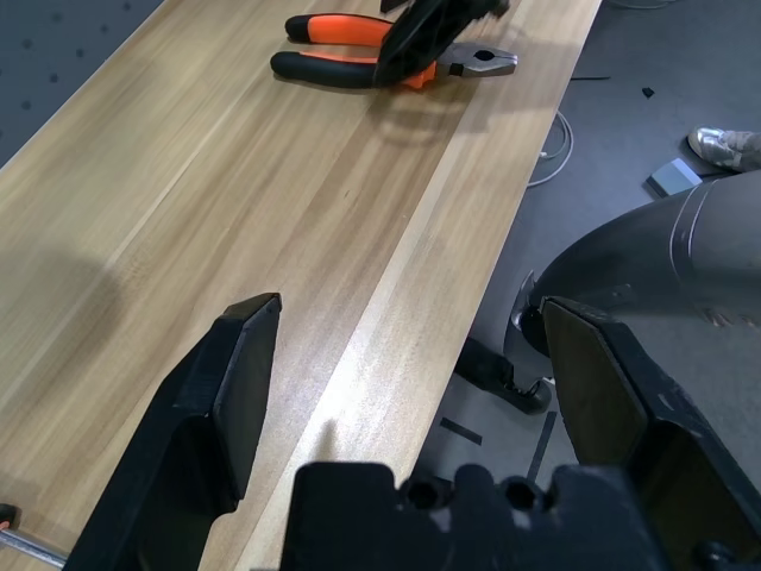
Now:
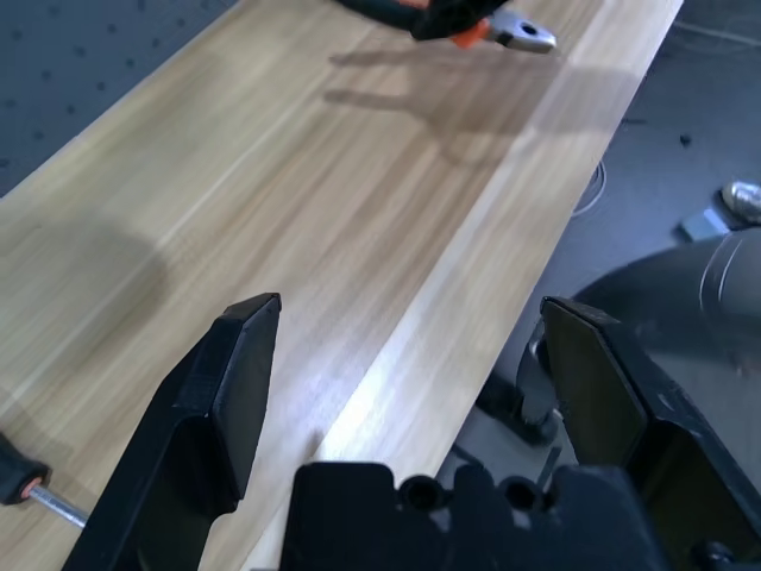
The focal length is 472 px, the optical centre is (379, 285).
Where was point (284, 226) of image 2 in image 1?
[236, 230]
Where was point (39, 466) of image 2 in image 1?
[6, 509]
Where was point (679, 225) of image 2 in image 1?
[649, 177]
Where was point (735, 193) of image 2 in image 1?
[701, 139]
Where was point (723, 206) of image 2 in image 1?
[691, 153]
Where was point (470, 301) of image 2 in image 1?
[433, 284]
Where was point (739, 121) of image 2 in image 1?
[697, 68]
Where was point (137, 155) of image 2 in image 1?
[75, 173]
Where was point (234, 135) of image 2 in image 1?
[175, 141]
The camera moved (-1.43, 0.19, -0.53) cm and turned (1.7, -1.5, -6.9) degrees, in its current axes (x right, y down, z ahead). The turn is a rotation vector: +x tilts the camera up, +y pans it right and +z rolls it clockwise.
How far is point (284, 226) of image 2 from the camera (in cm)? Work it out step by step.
In image 1: (236, 230)
Lens distortion: small
With the camera's turn undone = (236, 230) rotated by (-1.7, 1.5, 6.9) degrees = (257, 229)
Disparity in x = 257 - 284 = -27 px
Pixels from centre = 257 - 379 = -122 px
Depth = (focal length * move right - pixels from centre * move ahead) / disparity = (472 * (-1.43) - (-122) * (-0.53)) / (-27) = (-674.96 - 64.66) / (-27) = -739.62 / (-27) = 27.4 cm
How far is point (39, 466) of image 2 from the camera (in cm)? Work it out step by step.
In image 1: (6, 509)
Lens distortion: small
With the camera's turn undone = (6, 509) rotated by (-1.7, 1.5, 6.9) degrees = (-4, 476)
Disparity in x = -4 - 39 = -43 px
Pixels from centre = -4 - 379 = -383 px
Depth = (focal length * move right - pixels from centre * move ahead) / disparity = (472 * (-1.43) - (-383) * (-0.53)) / (-43) = (-674.96 - 202.99) / (-43) = -877.95 / (-43) = 20.4 cm
